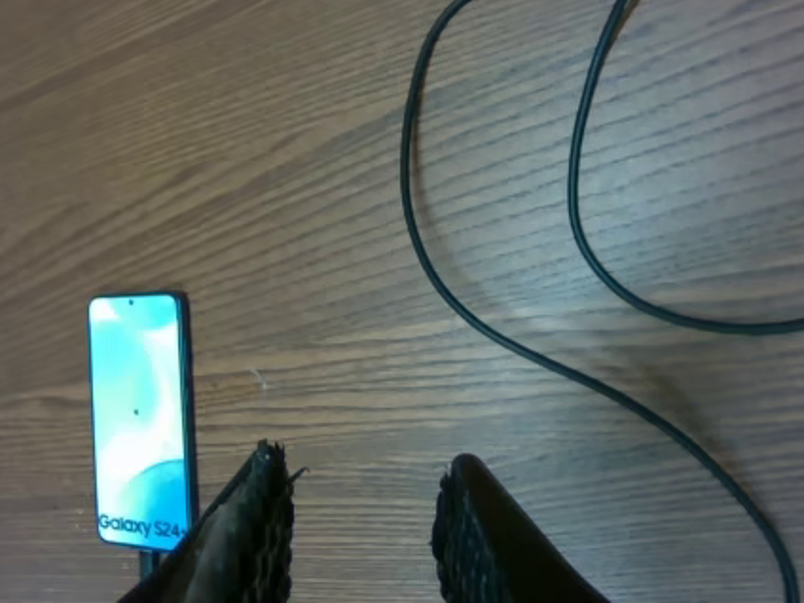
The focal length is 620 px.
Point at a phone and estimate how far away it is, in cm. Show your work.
Location: (145, 452)
Opposite edges: (137, 295), (148, 549)
Span in the image = √((148 - 137)² + (549 - 295)²) = 254 px
Physical span ≈ 15.5 cm
Depth = focal length × physical span / span in the image = 620 × 15.5 / 254 = 37.8 cm
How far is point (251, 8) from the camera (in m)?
0.368
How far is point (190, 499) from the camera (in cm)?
36.5
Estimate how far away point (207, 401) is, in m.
0.371
